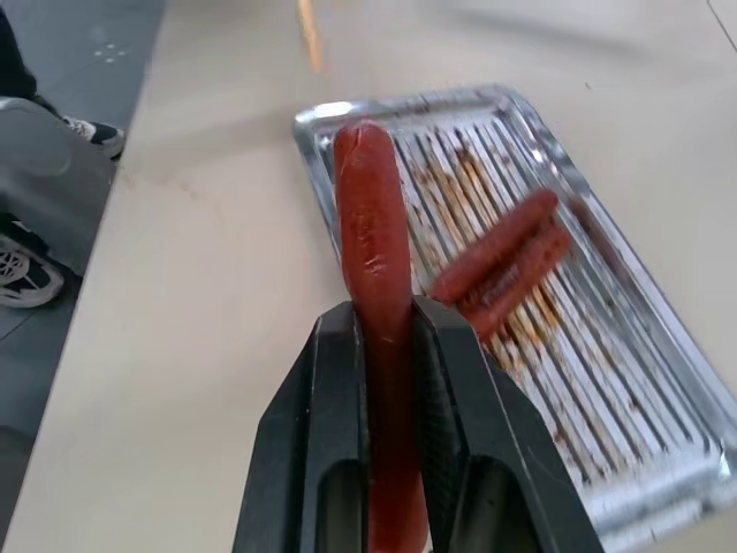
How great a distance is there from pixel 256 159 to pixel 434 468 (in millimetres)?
194

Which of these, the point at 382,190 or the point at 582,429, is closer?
the point at 382,190

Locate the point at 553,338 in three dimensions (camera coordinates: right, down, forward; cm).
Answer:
(8.5, 2.8, 20.1)

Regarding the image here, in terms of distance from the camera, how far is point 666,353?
20.2 cm

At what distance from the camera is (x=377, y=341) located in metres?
0.09

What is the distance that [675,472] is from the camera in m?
0.18

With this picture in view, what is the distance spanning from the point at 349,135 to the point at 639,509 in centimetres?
17.5

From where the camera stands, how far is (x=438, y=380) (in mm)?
68

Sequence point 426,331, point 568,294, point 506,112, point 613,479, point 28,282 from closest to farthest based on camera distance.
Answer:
point 426,331
point 613,479
point 568,294
point 506,112
point 28,282

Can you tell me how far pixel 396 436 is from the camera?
0.272ft

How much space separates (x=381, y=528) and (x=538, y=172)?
0.21 m

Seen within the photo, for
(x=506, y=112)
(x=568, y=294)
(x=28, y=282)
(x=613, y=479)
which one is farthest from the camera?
(x=28, y=282)

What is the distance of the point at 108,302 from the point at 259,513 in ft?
0.52

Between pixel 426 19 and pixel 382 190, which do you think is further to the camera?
pixel 426 19

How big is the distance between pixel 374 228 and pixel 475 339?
0.03m

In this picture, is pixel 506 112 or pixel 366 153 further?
pixel 506 112

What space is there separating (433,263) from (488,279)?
28 mm

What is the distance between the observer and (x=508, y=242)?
0.21m

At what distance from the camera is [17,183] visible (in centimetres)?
35.4

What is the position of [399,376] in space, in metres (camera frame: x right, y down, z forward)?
(0.007, 0.019, 0.084)

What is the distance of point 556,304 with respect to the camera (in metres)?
0.21

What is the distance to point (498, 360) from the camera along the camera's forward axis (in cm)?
19.3

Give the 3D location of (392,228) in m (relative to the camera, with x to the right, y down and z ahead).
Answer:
(0.006, -0.009, 0.090)
